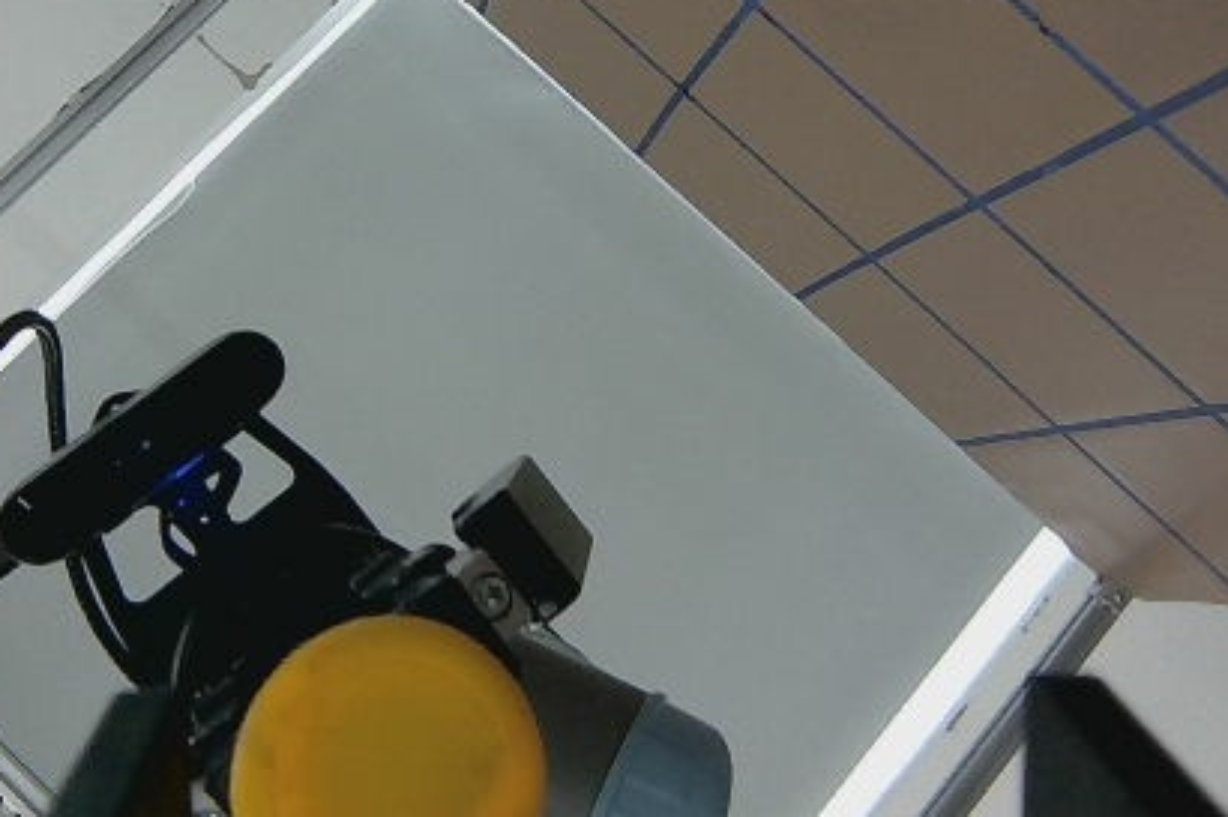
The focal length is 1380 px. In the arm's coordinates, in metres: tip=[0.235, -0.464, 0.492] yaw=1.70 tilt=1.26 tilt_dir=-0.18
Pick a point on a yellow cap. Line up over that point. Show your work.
Yellow cap: pixel (381, 773)
Where the gripper would land: above the picture
Gap right in the picture ≈ -0.016 m
Gap up in the picture ≈ -0.036 m
Picture right, in the arm's axes = (cos(yaw), sin(yaw)) = (cos(1.70), sin(1.70)) = (-0.129, 0.992)
Picture up, in the arm's axes = (-sin(yaw), cos(yaw)) = (-0.992, -0.129)
Move = gap right * picture right + gap up * picture up = -0.016 * (-0.129, 0.992) + (-0.036) * (-0.992, -0.129) = (0.038, -0.011) m
Goal = tip + move = (0.235, -0.464) + (0.038, -0.011) = (0.273, -0.475) m
Length of the move = sqrt(0.038^2 + (-0.011)^2) = 0.040 m
Already lined up (within 0.02 m)? 0.040 >= 0.02, so no
